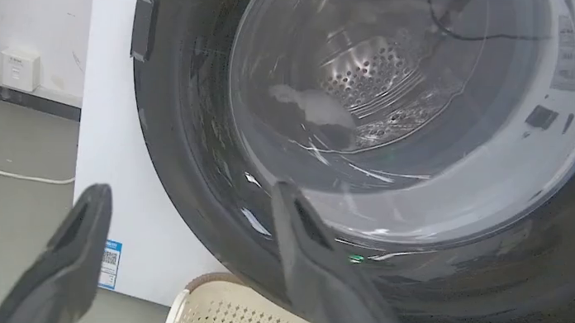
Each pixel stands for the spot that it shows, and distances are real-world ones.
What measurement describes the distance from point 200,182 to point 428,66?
283 millimetres

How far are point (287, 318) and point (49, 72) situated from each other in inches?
34.47

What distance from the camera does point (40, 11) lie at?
90.3cm

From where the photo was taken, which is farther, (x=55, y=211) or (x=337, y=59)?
(x=55, y=211)

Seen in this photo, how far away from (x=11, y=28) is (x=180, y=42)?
0.82 meters

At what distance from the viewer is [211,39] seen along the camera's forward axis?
0.42m

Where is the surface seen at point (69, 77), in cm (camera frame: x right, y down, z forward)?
(-57.8, -22.8, 99.2)

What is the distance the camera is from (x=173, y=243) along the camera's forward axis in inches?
22.22

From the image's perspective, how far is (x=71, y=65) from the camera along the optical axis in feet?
3.20

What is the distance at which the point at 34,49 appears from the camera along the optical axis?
0.95 meters

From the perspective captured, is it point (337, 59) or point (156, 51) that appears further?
point (337, 59)

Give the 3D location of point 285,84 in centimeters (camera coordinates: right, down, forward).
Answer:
(-0.5, -9.0, 48.8)

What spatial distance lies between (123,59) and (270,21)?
165 mm

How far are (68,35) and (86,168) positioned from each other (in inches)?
24.41

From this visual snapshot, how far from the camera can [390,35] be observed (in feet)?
1.54

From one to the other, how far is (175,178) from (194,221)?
6.2 centimetres

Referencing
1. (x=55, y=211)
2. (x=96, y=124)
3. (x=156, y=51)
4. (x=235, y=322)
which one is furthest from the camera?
(x=55, y=211)

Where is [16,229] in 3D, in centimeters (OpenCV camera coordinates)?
(-51.1, 13.0, 67.6)

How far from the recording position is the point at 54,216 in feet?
2.41

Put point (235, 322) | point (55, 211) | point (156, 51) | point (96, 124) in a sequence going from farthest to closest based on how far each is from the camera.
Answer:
1. point (55, 211)
2. point (235, 322)
3. point (96, 124)
4. point (156, 51)

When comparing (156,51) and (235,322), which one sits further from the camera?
(235,322)

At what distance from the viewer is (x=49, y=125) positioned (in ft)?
3.25

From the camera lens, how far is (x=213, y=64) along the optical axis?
17.02 inches
